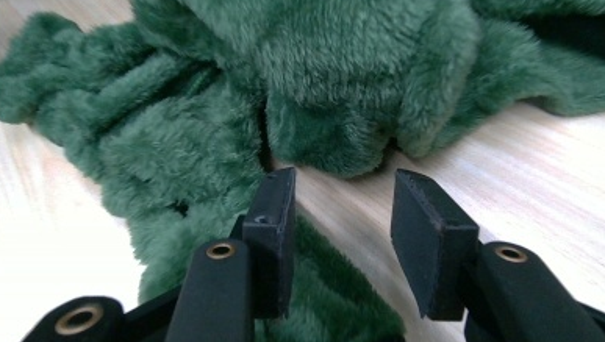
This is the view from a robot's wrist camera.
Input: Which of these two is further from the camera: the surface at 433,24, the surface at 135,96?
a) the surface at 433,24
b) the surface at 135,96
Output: b) the surface at 135,96
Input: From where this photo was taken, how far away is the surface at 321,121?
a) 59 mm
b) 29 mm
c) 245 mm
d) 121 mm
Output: d) 121 mm
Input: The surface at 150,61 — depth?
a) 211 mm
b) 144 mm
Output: b) 144 mm
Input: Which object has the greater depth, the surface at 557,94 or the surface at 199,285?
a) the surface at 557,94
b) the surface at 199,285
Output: a) the surface at 557,94
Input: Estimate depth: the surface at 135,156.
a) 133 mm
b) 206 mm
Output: a) 133 mm
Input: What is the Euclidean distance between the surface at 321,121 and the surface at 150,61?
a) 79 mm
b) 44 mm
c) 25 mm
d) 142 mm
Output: a) 79 mm
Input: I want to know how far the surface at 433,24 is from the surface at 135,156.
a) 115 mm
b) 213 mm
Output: a) 115 mm
